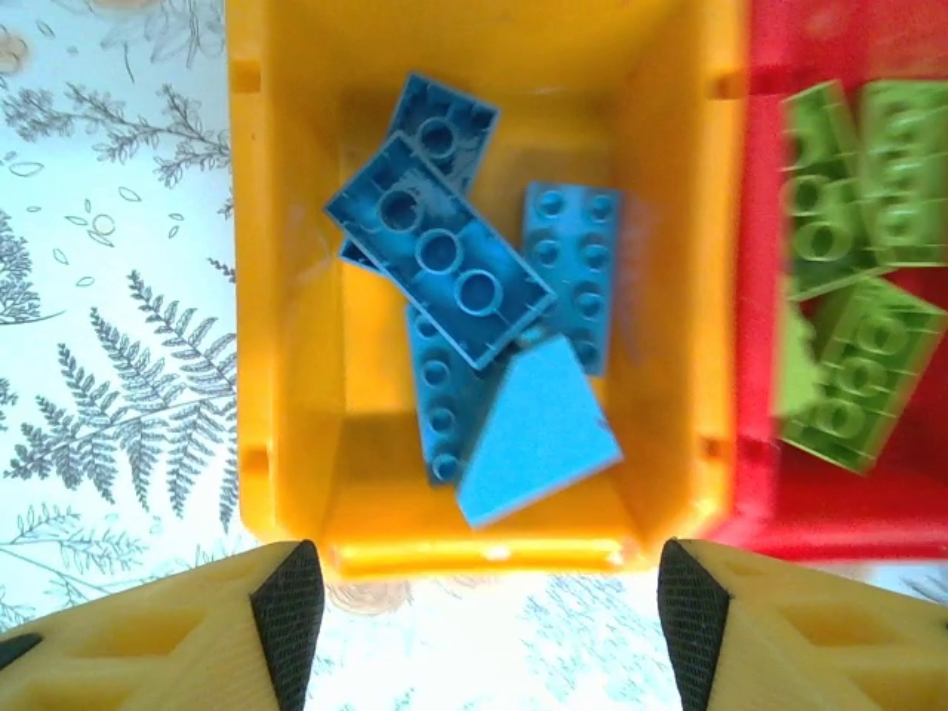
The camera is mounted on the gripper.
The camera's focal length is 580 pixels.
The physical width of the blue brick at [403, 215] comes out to 3.1cm.
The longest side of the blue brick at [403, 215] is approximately 6.4cm.
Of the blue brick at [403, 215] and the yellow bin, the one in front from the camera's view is the blue brick.
